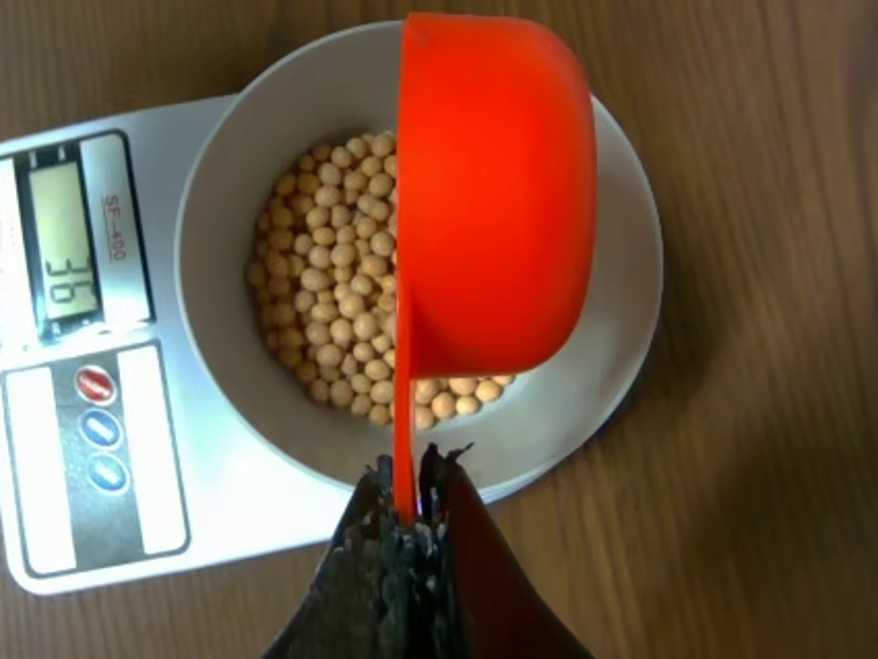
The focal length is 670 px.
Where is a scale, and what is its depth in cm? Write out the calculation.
Pixel: (145, 486)
Edge pixels: (91, 123), (188, 569)
Apparent size = sqrt((188 - 91)^2 + (569 - 123)^2) = 456 px
True size: about 15.0 cm
Depth = focal length * true size / apparent size = 670 * 15.0 / 456 = 22.0 cm
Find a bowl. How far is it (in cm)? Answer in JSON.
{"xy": [321, 98], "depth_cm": 17.9}
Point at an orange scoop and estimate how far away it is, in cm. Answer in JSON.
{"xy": [494, 124], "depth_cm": 9.5}
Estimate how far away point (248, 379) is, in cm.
17.1
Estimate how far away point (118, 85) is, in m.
0.248
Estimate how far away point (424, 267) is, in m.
0.094
